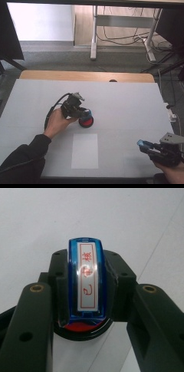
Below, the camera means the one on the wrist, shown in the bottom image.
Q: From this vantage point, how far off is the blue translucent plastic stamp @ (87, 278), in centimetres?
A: 8 centimetres
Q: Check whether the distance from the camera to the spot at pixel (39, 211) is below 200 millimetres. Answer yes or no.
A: yes
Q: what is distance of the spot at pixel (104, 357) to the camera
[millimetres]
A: 143 millimetres
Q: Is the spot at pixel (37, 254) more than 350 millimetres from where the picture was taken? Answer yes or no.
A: no
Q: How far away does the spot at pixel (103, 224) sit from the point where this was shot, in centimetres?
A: 19 centimetres
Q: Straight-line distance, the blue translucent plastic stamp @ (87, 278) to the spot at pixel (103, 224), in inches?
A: 5 inches
